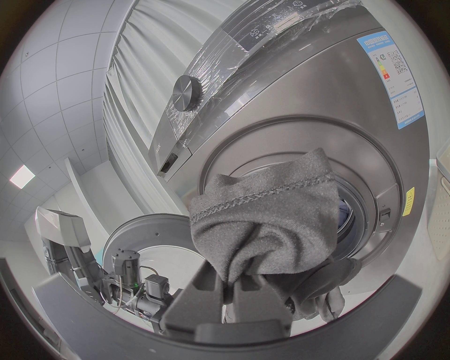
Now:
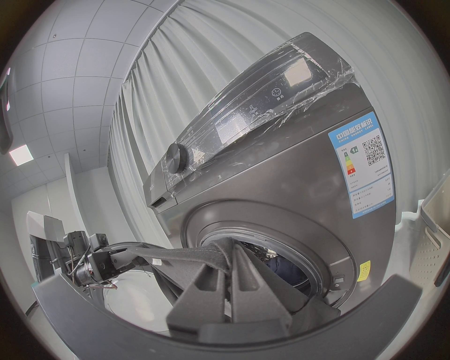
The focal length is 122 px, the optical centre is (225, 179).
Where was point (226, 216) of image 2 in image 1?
[256, 151]
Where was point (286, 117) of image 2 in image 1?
[315, 21]
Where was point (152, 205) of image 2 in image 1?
[160, 171]
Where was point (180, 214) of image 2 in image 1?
[196, 168]
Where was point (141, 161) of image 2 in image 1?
[142, 142]
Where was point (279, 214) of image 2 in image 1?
[326, 130]
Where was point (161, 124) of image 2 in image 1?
[155, 97]
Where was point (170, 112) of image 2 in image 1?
[163, 82]
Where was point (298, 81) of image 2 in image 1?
out of view
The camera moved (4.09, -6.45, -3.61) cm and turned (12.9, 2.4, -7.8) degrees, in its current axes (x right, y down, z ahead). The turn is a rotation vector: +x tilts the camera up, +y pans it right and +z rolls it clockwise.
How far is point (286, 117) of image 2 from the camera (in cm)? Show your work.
Same point in image 1: (315, 21)
Lens distortion: too large to triangulate
Depth: about 11.5 cm
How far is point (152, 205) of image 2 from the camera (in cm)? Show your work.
Same point in image 1: (160, 171)
Lens distortion: too large to triangulate
Depth: about 37.3 cm
